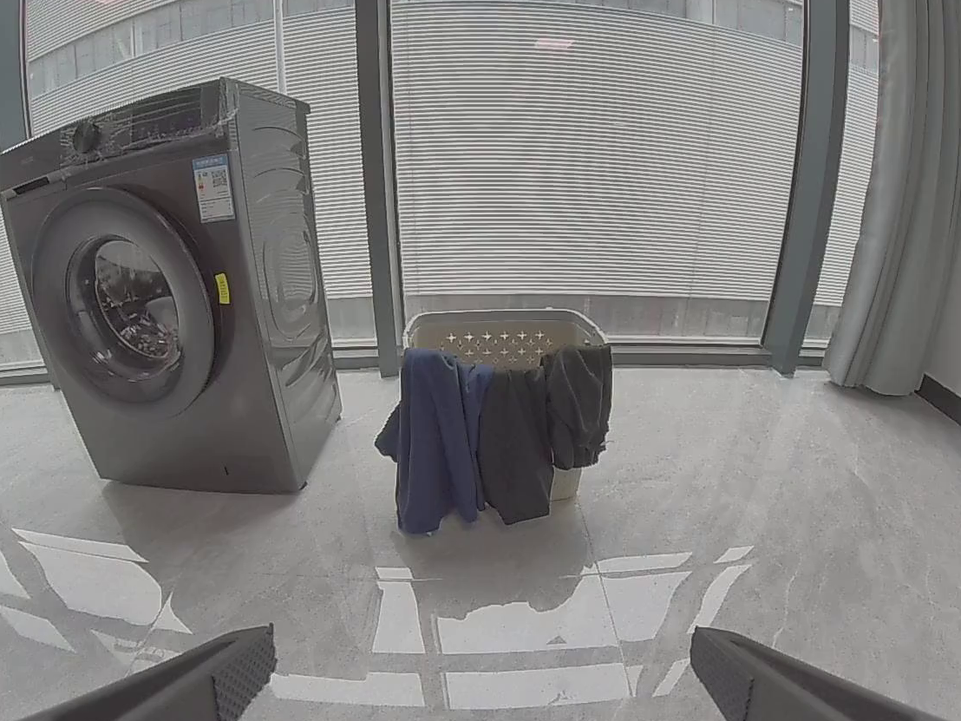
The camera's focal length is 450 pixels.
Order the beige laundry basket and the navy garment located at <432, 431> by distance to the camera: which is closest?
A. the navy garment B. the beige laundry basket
A.
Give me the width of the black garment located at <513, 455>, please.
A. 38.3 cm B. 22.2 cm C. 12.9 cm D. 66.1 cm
C.
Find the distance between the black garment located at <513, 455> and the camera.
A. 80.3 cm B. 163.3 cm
A.
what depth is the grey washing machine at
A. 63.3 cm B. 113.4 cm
A.
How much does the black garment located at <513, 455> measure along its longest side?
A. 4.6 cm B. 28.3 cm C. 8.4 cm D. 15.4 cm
B.
